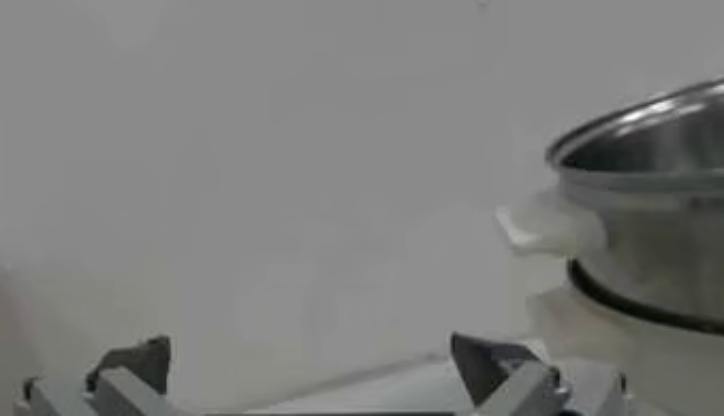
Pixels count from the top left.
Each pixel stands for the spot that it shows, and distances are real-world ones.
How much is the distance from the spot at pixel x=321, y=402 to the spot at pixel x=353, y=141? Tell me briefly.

Close to 261 millimetres.

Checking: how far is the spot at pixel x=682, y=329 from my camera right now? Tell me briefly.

327 millimetres from the camera.

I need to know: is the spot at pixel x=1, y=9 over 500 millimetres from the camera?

yes

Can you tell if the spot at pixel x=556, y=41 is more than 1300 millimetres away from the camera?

no

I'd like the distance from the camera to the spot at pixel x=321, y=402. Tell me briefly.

That's 711 millimetres.

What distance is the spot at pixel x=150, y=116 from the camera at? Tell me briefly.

674 millimetres or so.

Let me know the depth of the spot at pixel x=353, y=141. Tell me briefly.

I'd estimate 691 millimetres.

